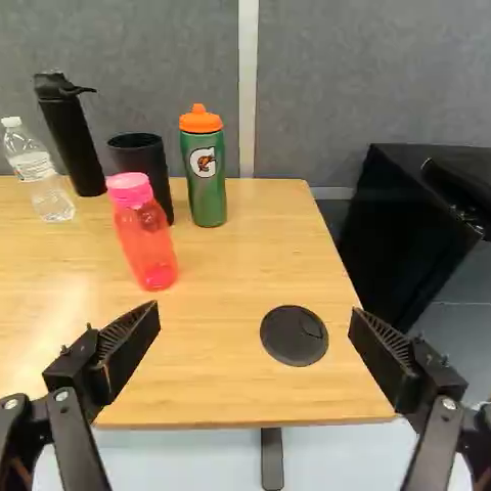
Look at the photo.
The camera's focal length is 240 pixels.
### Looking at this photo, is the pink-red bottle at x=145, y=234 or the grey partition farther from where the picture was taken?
The grey partition.

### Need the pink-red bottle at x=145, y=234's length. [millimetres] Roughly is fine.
183 millimetres.

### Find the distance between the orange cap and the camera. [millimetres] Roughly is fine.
405 millimetres.

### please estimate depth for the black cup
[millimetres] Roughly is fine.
412 millimetres.

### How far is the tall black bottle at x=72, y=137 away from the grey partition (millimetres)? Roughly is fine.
810 millimetres.

